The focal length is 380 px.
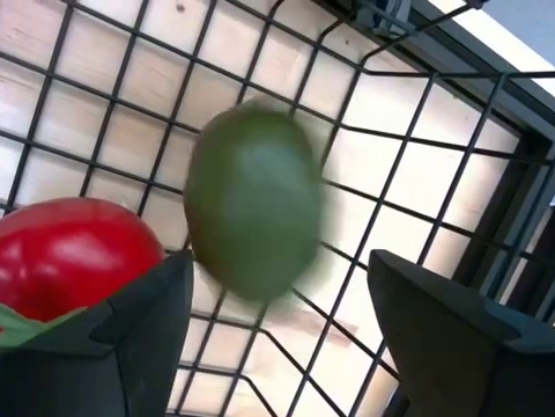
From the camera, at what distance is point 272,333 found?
0.205 meters

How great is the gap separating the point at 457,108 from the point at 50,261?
0.209m

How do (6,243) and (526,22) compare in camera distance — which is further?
(526,22)

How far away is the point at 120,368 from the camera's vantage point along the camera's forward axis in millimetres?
59

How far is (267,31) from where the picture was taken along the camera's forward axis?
170mm

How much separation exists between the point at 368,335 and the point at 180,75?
17.6 cm

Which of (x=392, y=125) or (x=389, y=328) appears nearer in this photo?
(x=389, y=328)

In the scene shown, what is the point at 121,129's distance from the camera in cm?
15.8

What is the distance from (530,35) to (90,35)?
0.752ft

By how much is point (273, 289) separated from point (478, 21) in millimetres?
181

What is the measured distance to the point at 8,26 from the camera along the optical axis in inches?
5.39

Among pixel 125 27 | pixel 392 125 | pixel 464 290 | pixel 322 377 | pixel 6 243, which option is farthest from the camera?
pixel 322 377

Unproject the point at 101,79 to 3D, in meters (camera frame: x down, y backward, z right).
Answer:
(-0.054, -0.151, -0.073)

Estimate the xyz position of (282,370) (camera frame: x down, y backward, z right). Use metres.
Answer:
(0.090, -0.211, 0.003)

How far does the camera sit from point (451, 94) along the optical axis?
0.209 metres

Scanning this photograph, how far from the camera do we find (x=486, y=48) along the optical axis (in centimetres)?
19.0

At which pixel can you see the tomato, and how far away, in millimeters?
(54, 269), 106 millimeters

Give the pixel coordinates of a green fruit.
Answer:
(254, 205)

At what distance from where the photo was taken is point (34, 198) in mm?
152
